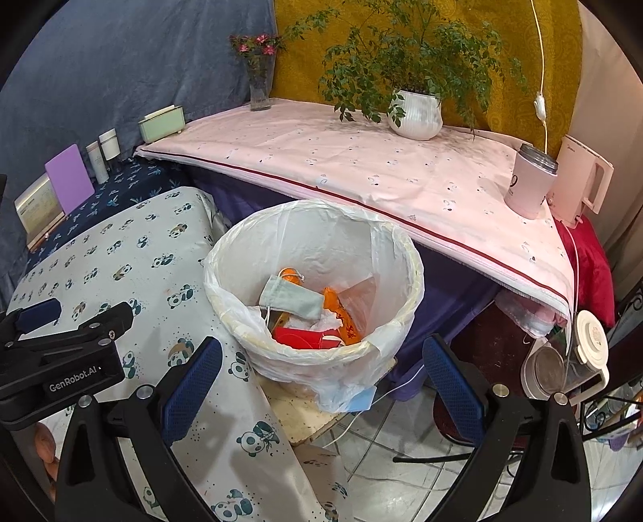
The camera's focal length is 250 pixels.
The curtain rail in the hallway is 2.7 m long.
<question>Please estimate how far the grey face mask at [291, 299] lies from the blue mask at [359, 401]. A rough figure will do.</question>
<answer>~181 mm</answer>
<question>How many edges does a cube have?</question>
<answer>A cube has 12 edges.</answer>
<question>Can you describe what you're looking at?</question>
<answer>Two black gripper arms with blue pads reach toward a bin lined with a white plastic bag, surrounded by cloth-covered surfaces holding a plant, a vase of flowers, a cup and other household items.</answer>
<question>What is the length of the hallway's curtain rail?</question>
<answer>The hallway's curtain rail is 2.7 m long.</answer>
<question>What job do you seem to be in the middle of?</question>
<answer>It looks like I'm putting rubbish into the lined bin or picking something out of it.</answer>
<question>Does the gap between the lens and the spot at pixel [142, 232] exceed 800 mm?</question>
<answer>No</answer>
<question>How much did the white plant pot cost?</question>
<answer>I can't tell its price.</answer>
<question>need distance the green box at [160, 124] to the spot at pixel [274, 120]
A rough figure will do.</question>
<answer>~466 mm</answer>
